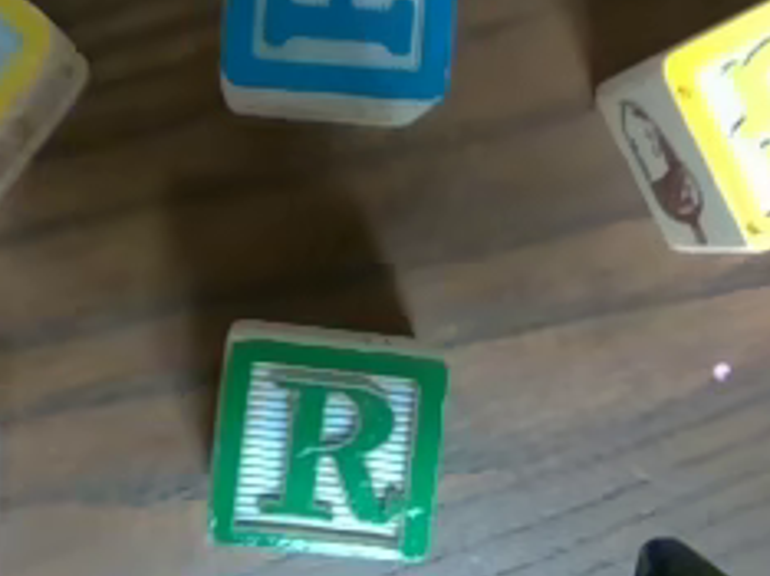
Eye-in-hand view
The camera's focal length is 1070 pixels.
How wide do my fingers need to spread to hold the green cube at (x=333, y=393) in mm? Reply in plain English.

Looks like 29 millimeters.

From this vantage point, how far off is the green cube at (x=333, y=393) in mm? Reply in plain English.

Depth: 142 millimeters.

